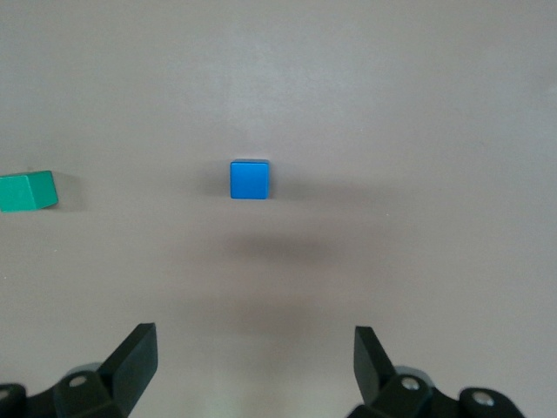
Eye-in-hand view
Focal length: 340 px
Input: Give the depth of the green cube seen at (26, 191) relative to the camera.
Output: About 45.1 cm from the camera.
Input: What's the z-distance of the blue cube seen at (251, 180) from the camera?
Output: 44.8 cm or so.
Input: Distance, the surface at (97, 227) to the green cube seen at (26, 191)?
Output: About 10.3 cm apart.
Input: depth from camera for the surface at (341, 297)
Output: The surface at (341, 297) sits about 54.2 cm away.
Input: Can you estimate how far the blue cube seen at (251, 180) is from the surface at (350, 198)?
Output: Roughly 15.5 cm in a straight line.
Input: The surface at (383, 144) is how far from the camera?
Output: About 48.4 cm.
